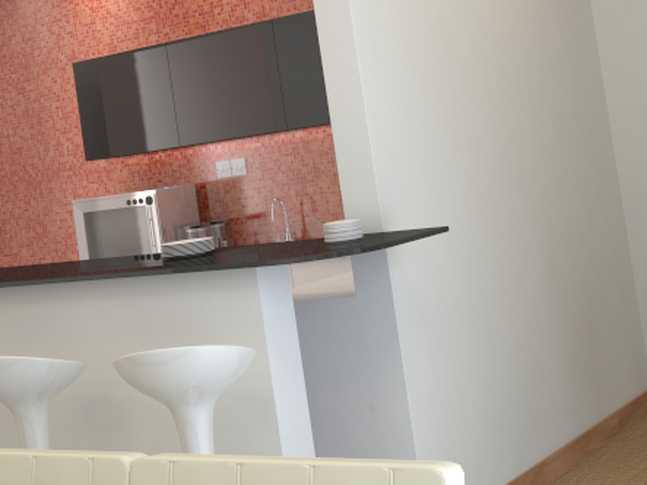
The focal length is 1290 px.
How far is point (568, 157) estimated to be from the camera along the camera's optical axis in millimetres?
6401

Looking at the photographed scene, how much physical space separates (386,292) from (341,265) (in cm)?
248

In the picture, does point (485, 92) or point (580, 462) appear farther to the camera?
point (580, 462)

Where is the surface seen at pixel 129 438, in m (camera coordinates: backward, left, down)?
(-4.80, 0.72, 0.72)

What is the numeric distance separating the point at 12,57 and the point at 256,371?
17.7ft

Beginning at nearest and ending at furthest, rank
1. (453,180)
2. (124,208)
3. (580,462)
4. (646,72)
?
(453,180), (580,462), (646,72), (124,208)

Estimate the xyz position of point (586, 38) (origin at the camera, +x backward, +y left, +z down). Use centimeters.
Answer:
(-676, -135, -106)

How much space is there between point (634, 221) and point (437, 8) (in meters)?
2.09

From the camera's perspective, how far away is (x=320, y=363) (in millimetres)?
5073

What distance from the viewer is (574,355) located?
245 inches

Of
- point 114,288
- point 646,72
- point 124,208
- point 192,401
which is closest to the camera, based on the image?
point 192,401

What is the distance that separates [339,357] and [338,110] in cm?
94

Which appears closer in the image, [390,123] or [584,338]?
[390,123]

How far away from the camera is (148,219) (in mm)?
8019

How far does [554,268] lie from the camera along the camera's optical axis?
20.1 feet

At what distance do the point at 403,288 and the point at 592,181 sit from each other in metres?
2.04

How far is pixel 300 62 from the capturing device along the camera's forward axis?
7446 mm

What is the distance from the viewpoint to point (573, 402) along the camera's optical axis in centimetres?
614

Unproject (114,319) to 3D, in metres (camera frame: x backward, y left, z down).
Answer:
(-4.77, 0.77, 0.28)

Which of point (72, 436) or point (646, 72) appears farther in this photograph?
point (646, 72)

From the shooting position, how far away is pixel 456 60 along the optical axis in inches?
216

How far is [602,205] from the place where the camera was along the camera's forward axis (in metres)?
6.70

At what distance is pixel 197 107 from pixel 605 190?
2.53 metres
